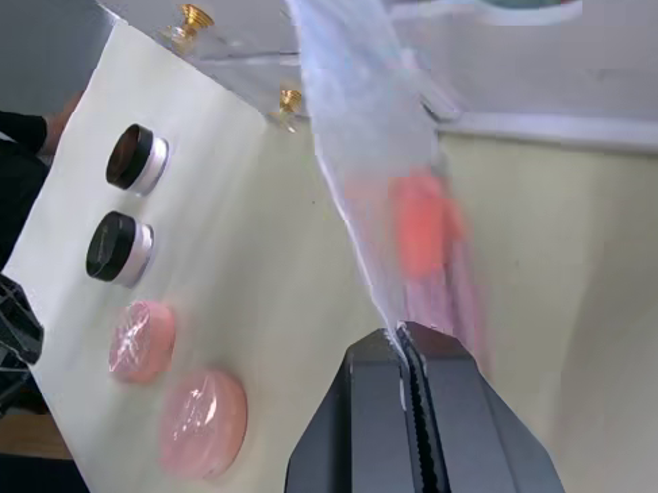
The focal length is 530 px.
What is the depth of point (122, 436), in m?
0.33
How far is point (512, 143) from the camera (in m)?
0.20
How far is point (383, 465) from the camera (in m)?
0.06
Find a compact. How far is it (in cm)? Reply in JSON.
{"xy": [120, 246], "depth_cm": 38.1}
